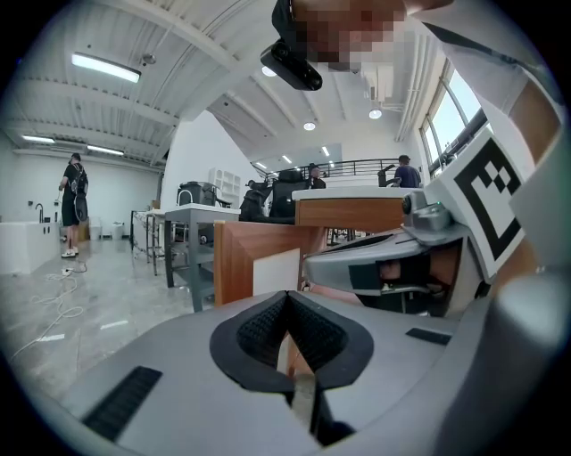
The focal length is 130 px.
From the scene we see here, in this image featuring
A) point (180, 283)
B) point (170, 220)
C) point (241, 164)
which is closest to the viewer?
point (170, 220)

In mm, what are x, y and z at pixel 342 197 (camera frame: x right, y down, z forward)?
(150, -81, 340)

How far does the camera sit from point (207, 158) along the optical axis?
3284mm

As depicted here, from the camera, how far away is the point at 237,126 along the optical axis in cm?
665.3

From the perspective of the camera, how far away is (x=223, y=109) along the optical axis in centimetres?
518.9

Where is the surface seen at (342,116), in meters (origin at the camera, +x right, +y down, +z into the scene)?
(2.906, -5.801, 5.491)

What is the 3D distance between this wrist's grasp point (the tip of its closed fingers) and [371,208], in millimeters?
303

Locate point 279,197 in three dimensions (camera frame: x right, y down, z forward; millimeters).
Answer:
(-94, -442, 1921)

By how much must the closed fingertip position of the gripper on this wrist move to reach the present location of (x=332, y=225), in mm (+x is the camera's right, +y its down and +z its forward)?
(118, -58, 246)

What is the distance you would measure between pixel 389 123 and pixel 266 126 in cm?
672.7

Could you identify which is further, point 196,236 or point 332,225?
point 196,236

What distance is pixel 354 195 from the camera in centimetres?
32.4

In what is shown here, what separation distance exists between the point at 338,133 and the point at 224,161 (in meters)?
6.058

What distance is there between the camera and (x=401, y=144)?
15.440 feet

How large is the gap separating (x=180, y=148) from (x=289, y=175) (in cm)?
229.6

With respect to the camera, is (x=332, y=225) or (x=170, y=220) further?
(x=170, y=220)

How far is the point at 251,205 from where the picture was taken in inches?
66.50

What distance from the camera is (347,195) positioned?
33.3cm

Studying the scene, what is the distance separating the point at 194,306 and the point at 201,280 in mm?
261

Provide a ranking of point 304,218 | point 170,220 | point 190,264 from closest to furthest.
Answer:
point 304,218 < point 190,264 < point 170,220

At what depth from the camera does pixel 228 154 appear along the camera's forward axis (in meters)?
3.979

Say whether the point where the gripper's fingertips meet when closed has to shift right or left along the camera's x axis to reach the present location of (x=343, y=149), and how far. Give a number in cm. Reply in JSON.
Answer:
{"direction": "right", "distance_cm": 298.4}

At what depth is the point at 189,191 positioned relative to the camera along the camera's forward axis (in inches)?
73.61

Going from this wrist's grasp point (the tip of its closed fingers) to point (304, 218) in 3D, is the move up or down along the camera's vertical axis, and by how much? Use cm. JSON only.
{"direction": "up", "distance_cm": 8.0}

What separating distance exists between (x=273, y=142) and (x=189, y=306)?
937.9cm

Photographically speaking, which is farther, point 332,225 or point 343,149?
point 343,149

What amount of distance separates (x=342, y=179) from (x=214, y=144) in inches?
226.10
